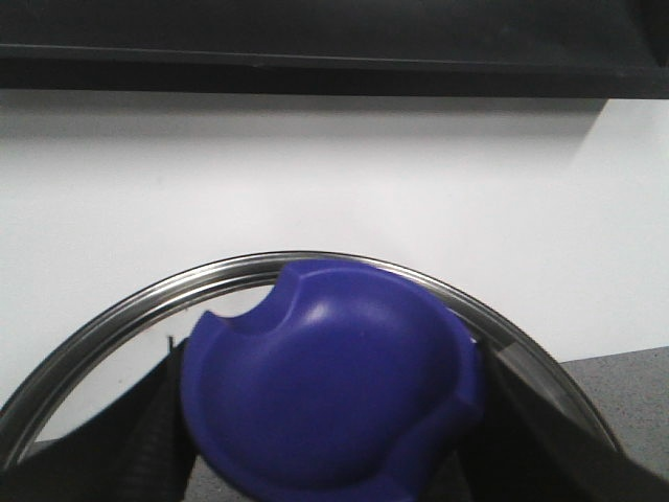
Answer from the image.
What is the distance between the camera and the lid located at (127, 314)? 164 mm.
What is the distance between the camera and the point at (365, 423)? 102 mm.
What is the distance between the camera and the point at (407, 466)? 89 mm.
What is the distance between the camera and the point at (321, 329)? 115 mm.
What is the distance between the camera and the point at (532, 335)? 534 mm.
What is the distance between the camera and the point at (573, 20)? 354 mm.
